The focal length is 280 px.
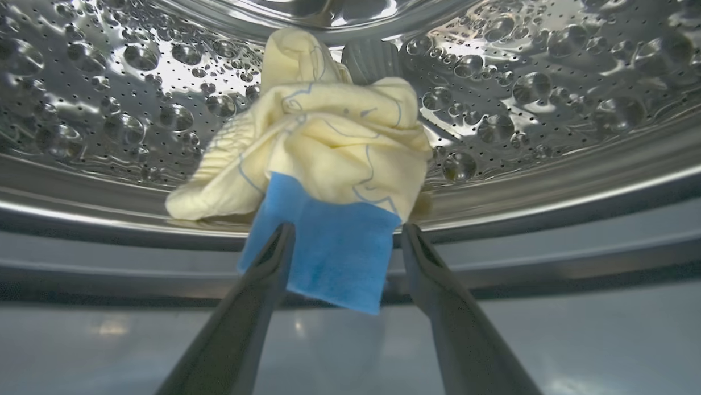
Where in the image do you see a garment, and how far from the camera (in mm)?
(337,144), 136 mm

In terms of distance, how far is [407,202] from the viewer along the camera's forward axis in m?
0.132

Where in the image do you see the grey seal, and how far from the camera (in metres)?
(582, 263), 0.103 metres

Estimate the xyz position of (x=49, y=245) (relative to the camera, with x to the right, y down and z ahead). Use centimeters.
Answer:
(-11.4, 1.9, 9.9)

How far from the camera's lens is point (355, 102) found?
0.149 meters

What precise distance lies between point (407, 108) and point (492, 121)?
95mm

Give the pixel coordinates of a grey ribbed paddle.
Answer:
(372, 58)

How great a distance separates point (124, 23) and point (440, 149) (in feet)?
0.912

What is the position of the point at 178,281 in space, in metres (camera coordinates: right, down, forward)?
(-0.072, 0.035, 0.114)

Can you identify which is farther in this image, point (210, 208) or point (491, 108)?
point (491, 108)

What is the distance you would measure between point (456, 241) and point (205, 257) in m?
0.113

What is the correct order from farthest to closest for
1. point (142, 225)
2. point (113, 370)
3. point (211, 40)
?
point (211, 40)
point (142, 225)
point (113, 370)

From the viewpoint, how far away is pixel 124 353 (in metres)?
0.097

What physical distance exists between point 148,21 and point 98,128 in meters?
0.109

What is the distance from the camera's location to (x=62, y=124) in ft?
0.571

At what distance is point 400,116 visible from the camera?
0.505 feet

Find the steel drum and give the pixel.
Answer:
(552, 75)

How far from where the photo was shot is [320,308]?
12.3 centimetres

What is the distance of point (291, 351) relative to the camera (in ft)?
0.386

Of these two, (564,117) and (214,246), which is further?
(564,117)

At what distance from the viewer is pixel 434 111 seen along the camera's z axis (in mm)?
236
